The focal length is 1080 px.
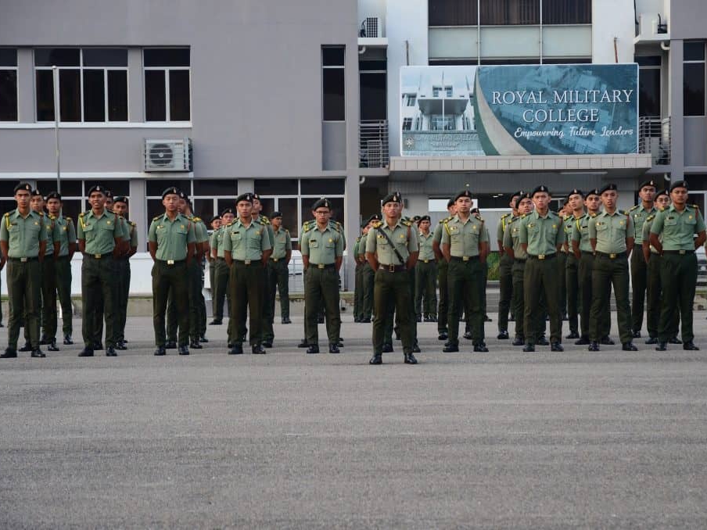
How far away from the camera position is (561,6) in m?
38.4

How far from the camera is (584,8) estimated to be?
38.4 meters

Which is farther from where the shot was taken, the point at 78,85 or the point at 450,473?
the point at 78,85

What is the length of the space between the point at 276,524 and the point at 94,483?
1640 millimetres

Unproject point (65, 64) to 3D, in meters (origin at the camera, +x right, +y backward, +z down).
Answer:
(-9.83, -36.81, -6.85)

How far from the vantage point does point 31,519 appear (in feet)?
20.7

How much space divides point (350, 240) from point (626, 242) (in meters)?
22.0

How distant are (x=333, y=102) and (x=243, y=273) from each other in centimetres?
2236

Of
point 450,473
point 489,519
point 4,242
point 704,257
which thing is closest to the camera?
point 489,519

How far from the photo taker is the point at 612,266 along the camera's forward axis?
15.9 meters

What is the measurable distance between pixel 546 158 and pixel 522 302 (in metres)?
19.8

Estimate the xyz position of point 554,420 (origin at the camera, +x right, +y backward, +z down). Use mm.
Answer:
(1717, -9195, 1329)

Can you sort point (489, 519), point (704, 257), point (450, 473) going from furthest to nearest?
point (704, 257), point (450, 473), point (489, 519)

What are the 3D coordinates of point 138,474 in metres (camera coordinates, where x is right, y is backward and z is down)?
(-1.46, -7.34, 1.43)

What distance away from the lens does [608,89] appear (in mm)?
36171

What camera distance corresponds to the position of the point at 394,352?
52.2ft

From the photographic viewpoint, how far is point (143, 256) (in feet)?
121

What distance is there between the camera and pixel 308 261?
16773mm

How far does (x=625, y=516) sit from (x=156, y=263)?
36.4 ft

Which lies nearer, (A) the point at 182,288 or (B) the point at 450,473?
(B) the point at 450,473

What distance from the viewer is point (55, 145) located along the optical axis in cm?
3663

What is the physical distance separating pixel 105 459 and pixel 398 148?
1209 inches

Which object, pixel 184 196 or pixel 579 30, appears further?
pixel 579 30
